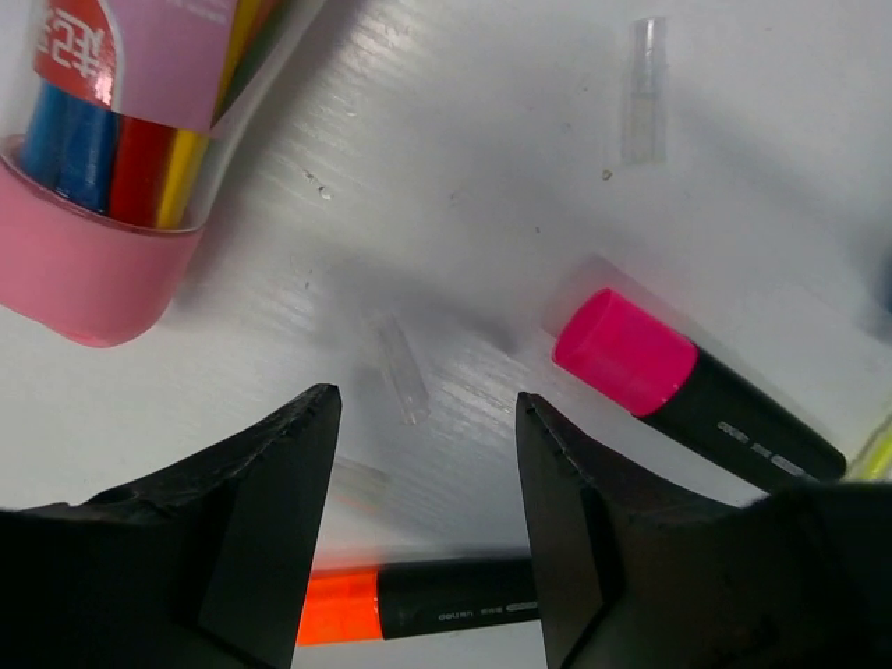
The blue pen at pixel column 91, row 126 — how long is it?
It's 2.0cm long.

